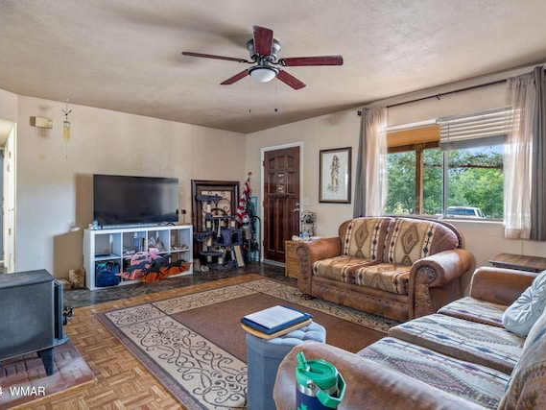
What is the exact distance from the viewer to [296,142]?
5330 millimetres

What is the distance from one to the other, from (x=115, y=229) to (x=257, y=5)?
137 inches

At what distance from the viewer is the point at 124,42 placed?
8.50 feet

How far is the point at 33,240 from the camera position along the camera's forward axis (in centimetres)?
411

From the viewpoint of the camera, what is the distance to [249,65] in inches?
123

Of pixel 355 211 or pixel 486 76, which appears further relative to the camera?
pixel 355 211

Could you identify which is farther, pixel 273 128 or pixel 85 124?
pixel 273 128

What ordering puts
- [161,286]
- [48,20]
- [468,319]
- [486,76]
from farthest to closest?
[161,286], [486,76], [48,20], [468,319]

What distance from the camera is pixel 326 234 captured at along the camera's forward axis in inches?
194

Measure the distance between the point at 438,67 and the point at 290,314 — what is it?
277 cm

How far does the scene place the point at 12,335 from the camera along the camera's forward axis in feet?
6.51

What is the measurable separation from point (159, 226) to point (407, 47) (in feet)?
13.2

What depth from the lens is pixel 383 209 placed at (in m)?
4.09

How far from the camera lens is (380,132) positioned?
13.4 ft

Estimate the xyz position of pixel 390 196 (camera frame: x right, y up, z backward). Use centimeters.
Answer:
(157, 12, -420)

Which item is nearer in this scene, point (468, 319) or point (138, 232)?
point (468, 319)

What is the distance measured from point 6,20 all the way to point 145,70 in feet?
3.60

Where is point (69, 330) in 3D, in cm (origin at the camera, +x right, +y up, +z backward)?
(-185, -114, -286)

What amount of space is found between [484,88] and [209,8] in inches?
114

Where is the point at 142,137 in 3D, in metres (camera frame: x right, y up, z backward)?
(-2.08, 1.07, -5.01)

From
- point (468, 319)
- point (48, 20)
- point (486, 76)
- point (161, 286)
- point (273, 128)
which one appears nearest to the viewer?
point (468, 319)

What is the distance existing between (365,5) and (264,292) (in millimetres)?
3203

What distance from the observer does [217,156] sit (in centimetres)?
592
